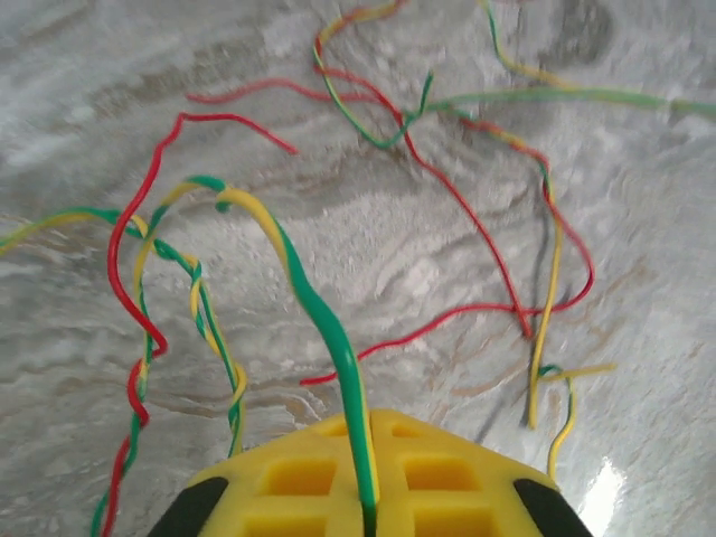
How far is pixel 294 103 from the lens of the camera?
0.918 feet

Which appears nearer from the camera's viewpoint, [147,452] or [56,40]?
[147,452]

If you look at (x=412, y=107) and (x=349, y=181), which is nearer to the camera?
(x=349, y=181)

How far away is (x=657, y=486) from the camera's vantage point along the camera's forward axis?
20.0 centimetres

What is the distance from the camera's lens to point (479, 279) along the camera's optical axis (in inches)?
9.35

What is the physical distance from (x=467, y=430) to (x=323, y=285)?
9.8 cm

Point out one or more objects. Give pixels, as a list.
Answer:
- green-and-yellow cable [337, 337]

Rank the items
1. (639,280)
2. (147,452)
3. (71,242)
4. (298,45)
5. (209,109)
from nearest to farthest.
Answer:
1. (147,452)
2. (71,242)
3. (639,280)
4. (209,109)
5. (298,45)

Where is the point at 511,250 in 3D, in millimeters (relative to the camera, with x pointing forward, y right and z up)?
(247, 84, 11)

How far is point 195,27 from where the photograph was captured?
0.993ft

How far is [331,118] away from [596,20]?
239mm

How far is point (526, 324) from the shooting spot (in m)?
0.228

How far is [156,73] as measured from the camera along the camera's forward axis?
0.281 meters

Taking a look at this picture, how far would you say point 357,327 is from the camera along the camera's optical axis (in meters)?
0.220

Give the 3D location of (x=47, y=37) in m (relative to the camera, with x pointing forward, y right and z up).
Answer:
(0.286, -0.208, 0.153)

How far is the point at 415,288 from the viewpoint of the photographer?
232 mm

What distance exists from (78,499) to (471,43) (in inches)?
14.00

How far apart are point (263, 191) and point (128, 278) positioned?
0.084 m
